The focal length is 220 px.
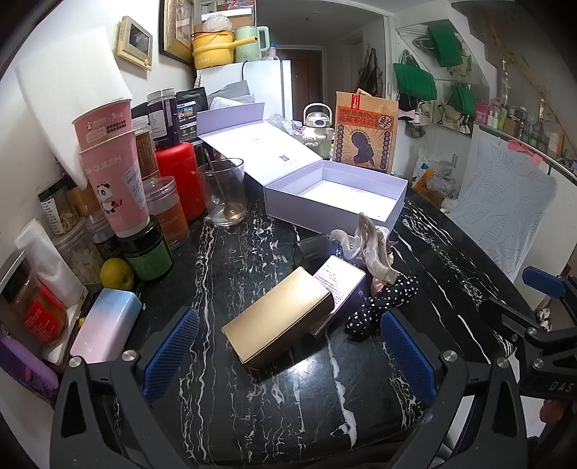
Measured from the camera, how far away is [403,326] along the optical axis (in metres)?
0.086

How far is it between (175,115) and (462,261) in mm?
579

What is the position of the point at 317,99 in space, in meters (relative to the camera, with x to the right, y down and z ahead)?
(0.547, -2.645, 3.416)

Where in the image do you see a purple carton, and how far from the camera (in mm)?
[339,284], 237 mm

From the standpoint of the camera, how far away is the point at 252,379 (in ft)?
0.599

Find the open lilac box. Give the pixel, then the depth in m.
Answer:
[335,194], 0.482 m

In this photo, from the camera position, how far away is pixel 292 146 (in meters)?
0.514

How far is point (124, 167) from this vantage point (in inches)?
7.87

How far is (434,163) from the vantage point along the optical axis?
5.782ft

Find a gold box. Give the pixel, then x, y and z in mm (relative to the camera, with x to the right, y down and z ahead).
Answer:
(277, 324), at (-8, 70, 183)

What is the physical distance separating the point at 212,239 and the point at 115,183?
199 mm

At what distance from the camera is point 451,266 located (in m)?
0.288

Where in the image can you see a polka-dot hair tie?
(382,307)

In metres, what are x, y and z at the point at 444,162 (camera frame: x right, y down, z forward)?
(1.622, -0.846, 1.761)

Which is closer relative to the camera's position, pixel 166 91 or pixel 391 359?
pixel 391 359

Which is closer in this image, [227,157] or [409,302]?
[409,302]

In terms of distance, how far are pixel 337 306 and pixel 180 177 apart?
1.118 ft

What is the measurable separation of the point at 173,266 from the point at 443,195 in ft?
6.819

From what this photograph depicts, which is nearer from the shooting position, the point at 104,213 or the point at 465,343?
the point at 465,343

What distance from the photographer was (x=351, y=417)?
0.479ft

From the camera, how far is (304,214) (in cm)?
36.9
